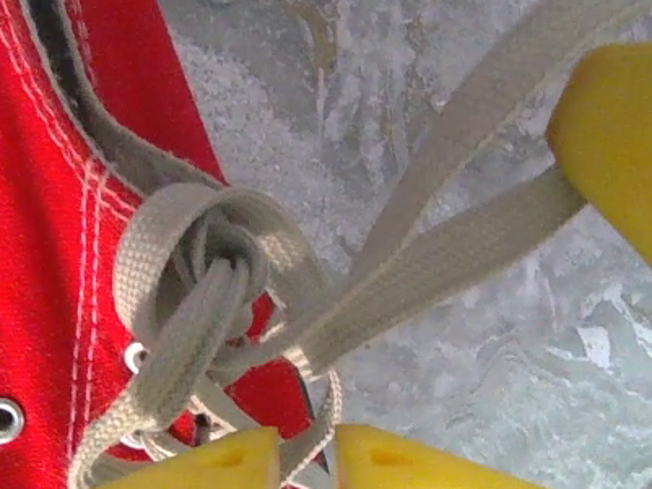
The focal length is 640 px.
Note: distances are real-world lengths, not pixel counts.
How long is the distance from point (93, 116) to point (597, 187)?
0.079 meters

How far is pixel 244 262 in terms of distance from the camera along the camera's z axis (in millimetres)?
96

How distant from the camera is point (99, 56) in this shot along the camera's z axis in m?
0.112

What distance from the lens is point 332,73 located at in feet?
0.700

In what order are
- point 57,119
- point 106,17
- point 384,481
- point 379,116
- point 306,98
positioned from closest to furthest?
point 384,481
point 57,119
point 106,17
point 306,98
point 379,116

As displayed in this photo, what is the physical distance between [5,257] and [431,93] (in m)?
0.182

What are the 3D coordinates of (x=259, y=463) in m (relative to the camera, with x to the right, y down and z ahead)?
(-0.008, 0.026, 0.078)

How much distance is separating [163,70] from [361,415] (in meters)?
0.139

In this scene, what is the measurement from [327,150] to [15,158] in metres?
0.125

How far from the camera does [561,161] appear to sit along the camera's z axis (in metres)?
0.084

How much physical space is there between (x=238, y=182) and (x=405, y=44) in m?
0.094

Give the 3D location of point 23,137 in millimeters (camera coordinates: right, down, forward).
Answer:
(-48, -17, 97)

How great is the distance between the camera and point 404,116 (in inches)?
9.33

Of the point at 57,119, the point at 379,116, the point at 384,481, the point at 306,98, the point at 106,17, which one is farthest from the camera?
the point at 379,116

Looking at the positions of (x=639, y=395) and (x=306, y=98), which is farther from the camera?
(x=639, y=395)

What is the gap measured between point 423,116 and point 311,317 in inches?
6.65

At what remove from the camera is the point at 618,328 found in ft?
1.141

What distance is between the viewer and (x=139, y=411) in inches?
3.24

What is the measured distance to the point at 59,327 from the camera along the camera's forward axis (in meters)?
0.109

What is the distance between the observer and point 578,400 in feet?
1.044

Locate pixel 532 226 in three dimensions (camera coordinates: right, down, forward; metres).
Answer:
(0.028, -0.002, 0.088)

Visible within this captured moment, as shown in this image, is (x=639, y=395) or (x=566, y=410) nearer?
(x=566, y=410)

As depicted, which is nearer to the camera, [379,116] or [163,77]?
[163,77]
